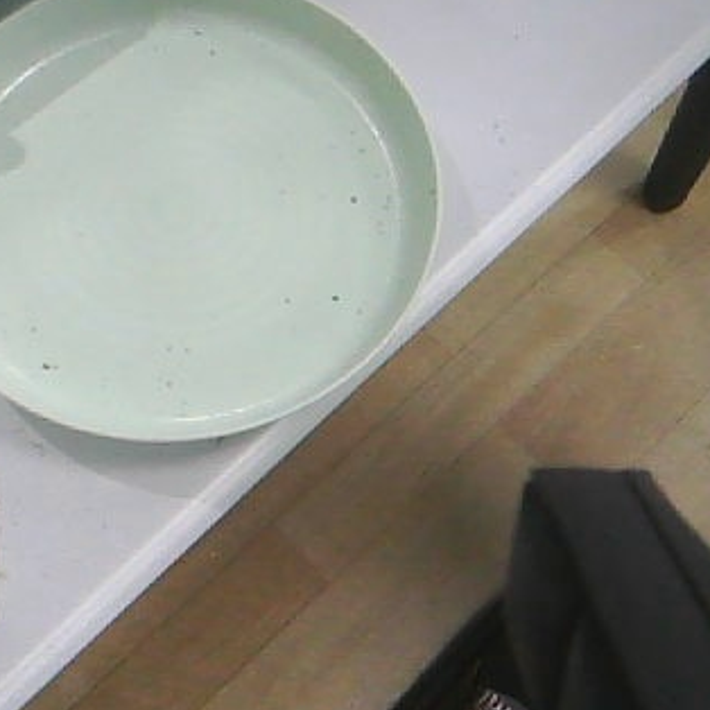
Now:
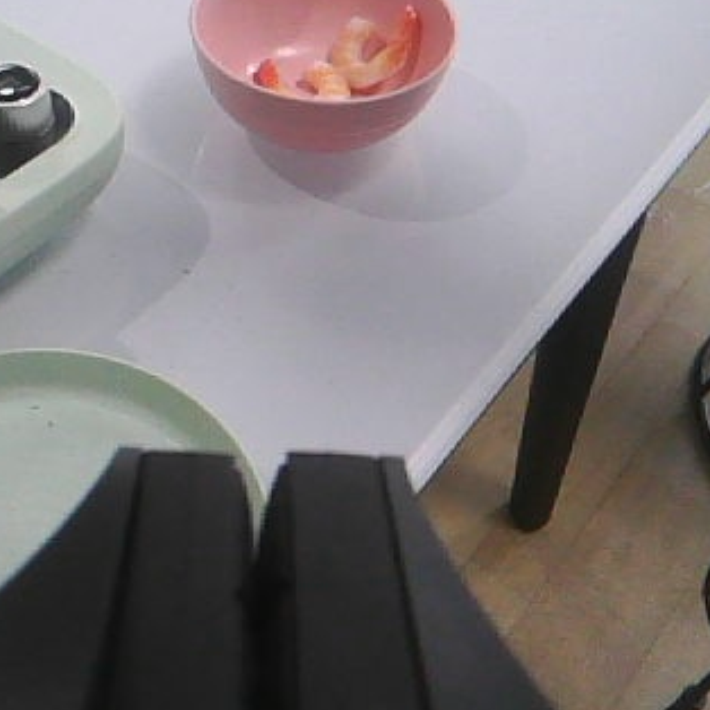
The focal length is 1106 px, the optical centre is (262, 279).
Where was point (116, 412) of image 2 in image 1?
[280, 46]
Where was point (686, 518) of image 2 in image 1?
out of view
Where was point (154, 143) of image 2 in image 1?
out of view
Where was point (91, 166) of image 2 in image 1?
out of view
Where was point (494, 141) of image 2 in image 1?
out of view
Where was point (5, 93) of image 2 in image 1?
out of view
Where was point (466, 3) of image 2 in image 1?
out of view
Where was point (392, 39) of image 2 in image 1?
out of view
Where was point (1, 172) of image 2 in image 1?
out of view
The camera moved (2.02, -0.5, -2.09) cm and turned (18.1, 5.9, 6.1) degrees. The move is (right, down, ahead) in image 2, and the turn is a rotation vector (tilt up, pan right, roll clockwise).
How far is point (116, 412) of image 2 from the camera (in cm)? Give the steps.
Same point in image 1: (280, 46)
Lens distortion: small
With the camera's turn undone = (280, 46) rotated by (-18.1, -5.9, -6.1) degrees = (160, 404)
Parallax in x = 160 - 116 = 44 px
Pixels from centre = 160 - 262 = -102 px
Depth = (focal length × move right - pixels from centre × move ahead) / parallax = (1106 × 2.02 - (-102) × (-2.09)) / 44 = (2234.12 - 213.18) / 44 = 2020.94 / 44 = 45.9 cm
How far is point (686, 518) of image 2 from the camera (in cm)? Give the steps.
Same point in image 1: out of view, so can't triangulate
Depth ≈ 134.2 cm
